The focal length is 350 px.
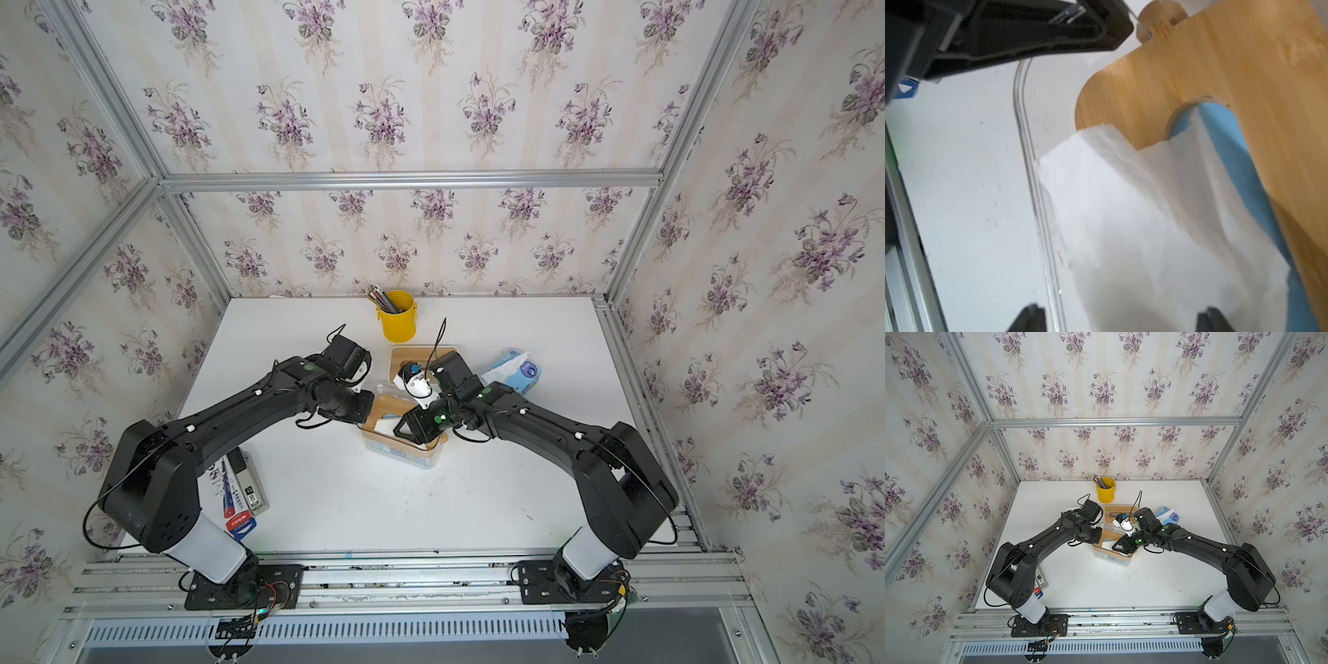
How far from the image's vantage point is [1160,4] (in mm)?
147

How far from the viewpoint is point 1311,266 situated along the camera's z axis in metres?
0.112

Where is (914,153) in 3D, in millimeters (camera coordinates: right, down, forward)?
(-189, -13, 349)

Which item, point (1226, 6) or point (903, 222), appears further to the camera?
point (903, 222)

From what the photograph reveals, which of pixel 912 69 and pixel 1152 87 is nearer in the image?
pixel 912 69

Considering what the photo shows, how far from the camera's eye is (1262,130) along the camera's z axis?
124mm

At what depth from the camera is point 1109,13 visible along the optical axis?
124 mm

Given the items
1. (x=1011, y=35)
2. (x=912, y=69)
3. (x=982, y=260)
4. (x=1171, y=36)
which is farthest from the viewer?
(x=982, y=260)

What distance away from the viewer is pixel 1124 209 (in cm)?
11.3

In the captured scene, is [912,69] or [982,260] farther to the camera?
[982,260]

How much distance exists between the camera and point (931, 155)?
337mm

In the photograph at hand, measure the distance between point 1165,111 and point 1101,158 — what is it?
0.042 meters

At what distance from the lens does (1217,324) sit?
8.8 cm

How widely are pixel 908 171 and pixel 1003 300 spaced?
16.7 centimetres

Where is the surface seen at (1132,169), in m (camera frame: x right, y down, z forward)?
(0.009, 0.000, 0.116)

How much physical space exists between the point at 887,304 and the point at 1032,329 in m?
0.313

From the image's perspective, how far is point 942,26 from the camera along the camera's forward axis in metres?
0.077

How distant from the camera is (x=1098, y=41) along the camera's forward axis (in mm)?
135

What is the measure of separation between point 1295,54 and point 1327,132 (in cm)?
2.8

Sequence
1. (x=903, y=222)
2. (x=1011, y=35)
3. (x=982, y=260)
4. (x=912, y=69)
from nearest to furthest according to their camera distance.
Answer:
(x=912, y=69)
(x=1011, y=35)
(x=982, y=260)
(x=903, y=222)

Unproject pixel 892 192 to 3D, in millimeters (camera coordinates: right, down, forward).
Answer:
(-211, 22, 353)

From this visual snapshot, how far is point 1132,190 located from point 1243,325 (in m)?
0.046

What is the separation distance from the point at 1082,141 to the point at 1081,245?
0.032 m
